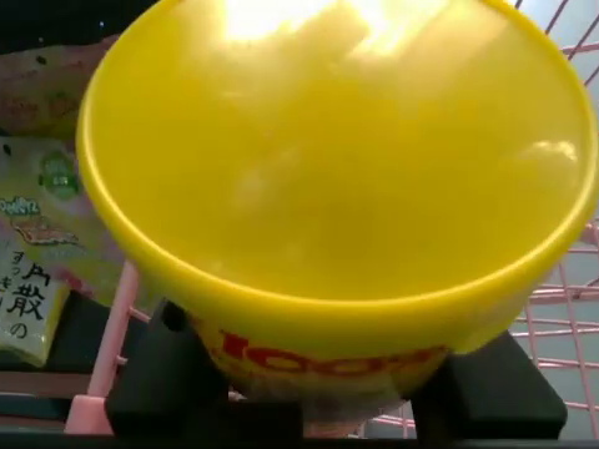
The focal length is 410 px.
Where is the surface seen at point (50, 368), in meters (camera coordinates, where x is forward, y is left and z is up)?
(0.402, 0.255, -0.148)

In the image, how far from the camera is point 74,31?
0.284 meters

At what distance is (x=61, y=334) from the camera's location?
412mm

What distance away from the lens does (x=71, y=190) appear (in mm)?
255

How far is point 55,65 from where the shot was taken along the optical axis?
0.301m

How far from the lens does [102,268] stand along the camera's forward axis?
32.1cm

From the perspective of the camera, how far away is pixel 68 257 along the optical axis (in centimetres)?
32.8

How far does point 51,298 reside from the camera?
1.355 feet

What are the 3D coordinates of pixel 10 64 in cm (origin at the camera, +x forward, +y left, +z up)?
(30.2, 22.4, 12.4)

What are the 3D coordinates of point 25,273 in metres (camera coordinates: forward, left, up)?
(0.426, 0.298, -0.054)

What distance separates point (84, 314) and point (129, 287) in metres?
0.300

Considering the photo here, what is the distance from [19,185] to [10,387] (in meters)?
0.270

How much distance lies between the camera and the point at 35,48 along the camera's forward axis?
0.960ft

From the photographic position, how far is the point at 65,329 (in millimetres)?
414
